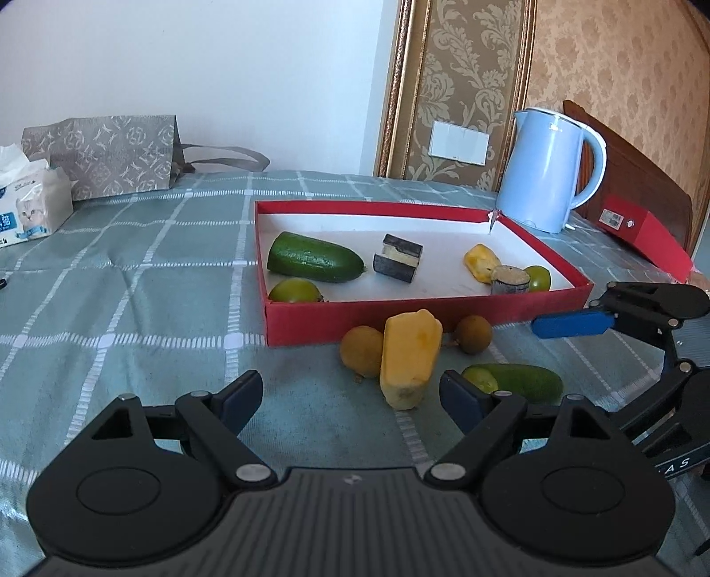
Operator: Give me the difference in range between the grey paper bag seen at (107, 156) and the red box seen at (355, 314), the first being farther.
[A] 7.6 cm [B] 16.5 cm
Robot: [B]
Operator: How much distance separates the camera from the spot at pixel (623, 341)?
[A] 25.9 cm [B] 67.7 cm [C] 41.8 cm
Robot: [A]
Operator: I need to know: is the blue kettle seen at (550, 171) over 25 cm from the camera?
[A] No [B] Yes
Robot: [B]
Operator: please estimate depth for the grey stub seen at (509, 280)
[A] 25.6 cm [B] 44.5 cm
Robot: [A]
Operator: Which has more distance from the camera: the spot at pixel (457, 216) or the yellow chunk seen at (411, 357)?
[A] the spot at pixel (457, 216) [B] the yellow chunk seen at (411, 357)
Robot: [A]
